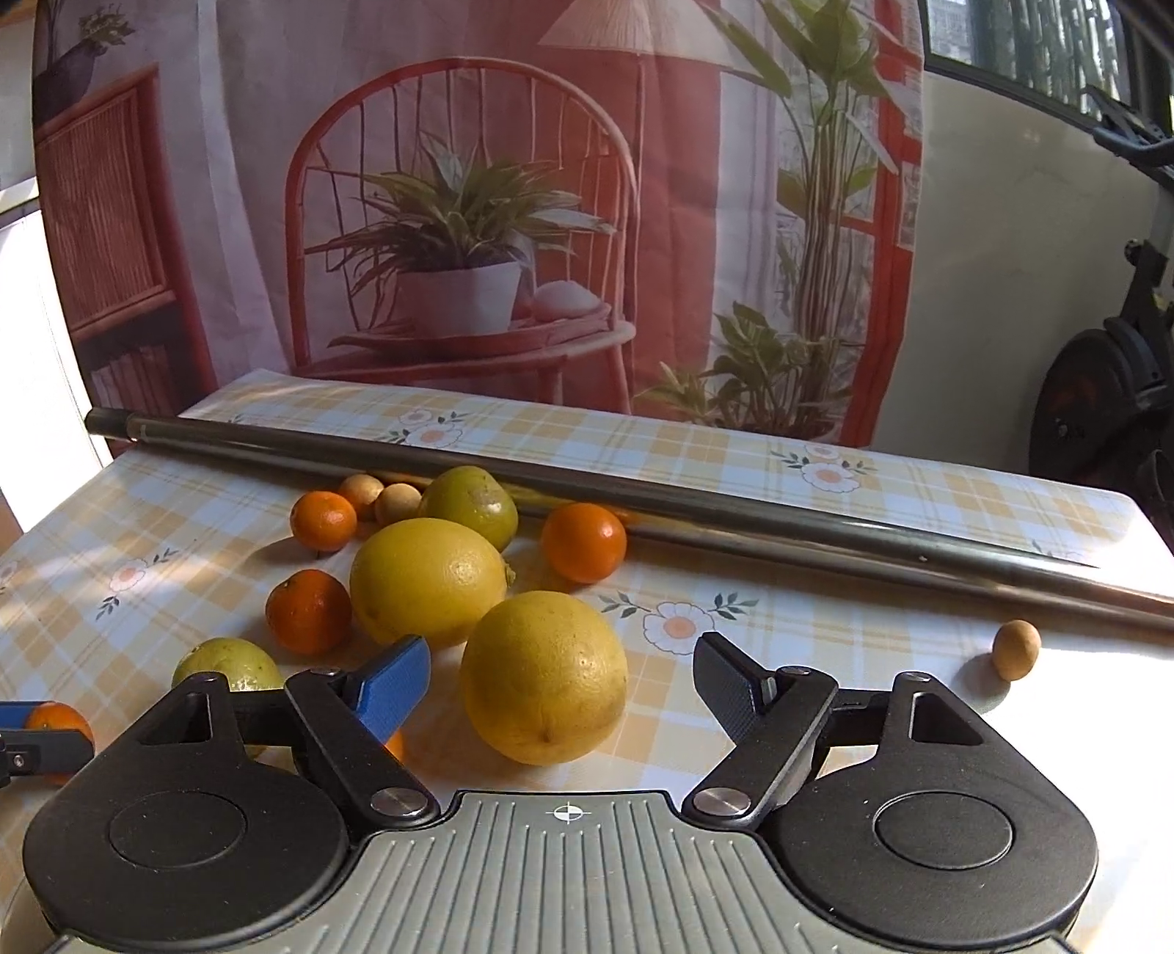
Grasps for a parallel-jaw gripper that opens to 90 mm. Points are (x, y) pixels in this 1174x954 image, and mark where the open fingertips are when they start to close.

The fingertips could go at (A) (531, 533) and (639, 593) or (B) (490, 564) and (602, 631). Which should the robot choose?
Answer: A

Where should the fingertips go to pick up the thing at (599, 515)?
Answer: [[502, 542], [673, 579]]

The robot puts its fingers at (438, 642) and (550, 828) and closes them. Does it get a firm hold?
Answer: No

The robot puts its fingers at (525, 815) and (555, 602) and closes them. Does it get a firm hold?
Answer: Yes

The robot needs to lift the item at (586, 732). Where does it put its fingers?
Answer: [[430, 705], [652, 682]]

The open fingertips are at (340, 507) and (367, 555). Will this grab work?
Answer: No

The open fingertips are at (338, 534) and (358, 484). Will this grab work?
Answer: No

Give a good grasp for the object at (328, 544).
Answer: [[287, 552], [373, 528]]

